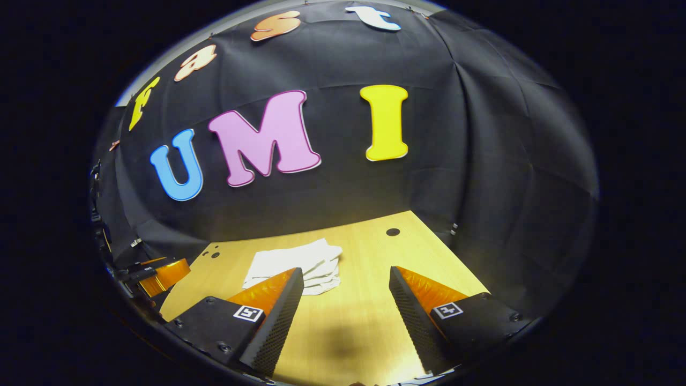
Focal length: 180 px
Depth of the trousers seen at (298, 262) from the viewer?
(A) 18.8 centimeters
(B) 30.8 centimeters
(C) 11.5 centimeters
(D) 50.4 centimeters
(D) 50.4 centimeters
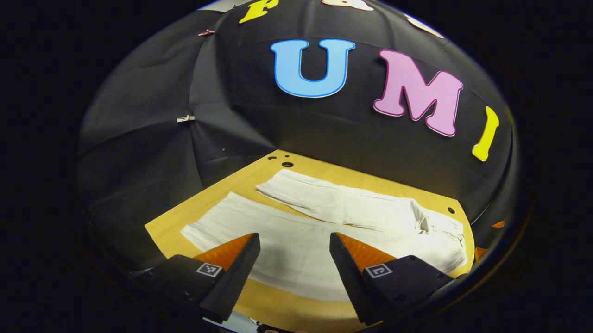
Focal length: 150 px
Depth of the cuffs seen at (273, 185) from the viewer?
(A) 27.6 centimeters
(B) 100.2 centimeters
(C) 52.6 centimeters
(C) 52.6 centimeters
